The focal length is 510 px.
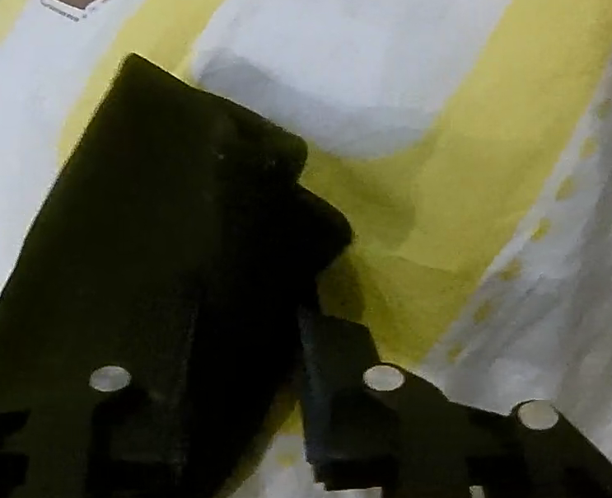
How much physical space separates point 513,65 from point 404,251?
6.0cm

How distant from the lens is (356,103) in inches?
6.13

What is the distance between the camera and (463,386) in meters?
0.114

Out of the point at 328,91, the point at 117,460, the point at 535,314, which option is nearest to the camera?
the point at 117,460

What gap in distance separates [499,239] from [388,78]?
0.065 m

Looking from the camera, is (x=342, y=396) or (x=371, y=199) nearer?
(x=342, y=396)

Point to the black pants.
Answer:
(183, 199)

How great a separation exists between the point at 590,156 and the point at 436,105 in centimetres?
4.9

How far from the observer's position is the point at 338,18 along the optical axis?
0.171 metres

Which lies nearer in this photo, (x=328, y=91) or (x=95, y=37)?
(x=328, y=91)

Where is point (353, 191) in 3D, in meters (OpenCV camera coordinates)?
(0.014, -0.016, 0.145)

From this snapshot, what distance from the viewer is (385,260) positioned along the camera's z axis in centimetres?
13.4

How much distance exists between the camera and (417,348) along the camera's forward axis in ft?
0.401

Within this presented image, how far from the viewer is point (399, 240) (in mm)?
133

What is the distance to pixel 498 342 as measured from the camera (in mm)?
112

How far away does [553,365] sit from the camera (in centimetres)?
10.4

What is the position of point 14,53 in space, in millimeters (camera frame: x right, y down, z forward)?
(-290, -187, 417)

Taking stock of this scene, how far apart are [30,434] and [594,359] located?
109mm
